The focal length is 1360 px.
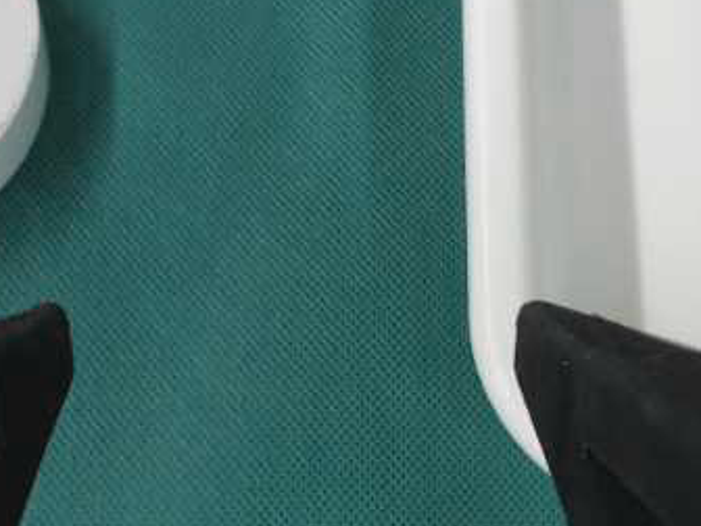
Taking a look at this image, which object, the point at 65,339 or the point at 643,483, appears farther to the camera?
the point at 65,339

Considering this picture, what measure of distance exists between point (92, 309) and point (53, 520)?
0.131 feet

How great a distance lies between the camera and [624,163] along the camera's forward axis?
0.900 ft

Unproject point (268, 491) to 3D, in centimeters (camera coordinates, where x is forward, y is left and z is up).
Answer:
(24.7, 1.5, -4.2)

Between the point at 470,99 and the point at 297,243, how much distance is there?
0.165 ft

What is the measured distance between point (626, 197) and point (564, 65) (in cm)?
3.0

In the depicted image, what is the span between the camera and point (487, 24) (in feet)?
0.764

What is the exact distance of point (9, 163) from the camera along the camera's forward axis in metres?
0.254

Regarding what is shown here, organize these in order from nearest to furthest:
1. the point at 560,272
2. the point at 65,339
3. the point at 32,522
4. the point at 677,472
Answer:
1. the point at 677,472
2. the point at 65,339
3. the point at 32,522
4. the point at 560,272

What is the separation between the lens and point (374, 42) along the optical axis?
10.94 inches

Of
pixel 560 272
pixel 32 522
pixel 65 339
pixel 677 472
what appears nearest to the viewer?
pixel 677 472

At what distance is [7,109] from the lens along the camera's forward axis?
0.803 ft

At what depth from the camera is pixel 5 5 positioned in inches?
9.89

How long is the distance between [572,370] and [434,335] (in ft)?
0.410

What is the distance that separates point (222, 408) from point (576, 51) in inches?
4.09

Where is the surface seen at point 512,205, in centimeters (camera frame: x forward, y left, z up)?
(22.3, -2.6, 0.9)

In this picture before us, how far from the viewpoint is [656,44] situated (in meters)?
0.284

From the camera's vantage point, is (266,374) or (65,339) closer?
(65,339)

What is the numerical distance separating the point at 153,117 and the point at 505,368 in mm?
95

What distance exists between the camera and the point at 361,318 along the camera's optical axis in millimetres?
259

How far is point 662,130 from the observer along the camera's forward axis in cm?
27.8

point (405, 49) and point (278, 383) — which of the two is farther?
point (405, 49)

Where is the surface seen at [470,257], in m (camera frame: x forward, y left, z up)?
(0.223, -0.020, 0.001)
